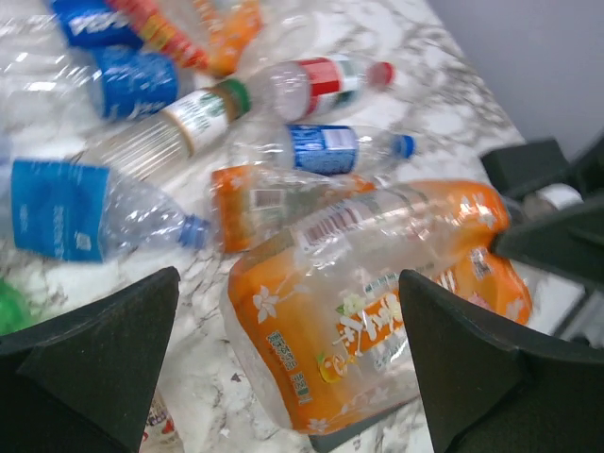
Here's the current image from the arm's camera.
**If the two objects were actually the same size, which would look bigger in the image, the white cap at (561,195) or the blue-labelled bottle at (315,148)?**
the white cap

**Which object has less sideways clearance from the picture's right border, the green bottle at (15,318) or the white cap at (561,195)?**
the white cap

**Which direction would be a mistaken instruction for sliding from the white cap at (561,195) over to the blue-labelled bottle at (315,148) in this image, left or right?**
right

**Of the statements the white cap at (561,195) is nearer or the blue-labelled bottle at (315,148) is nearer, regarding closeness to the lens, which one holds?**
the white cap is nearer

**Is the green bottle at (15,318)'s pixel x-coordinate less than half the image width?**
yes

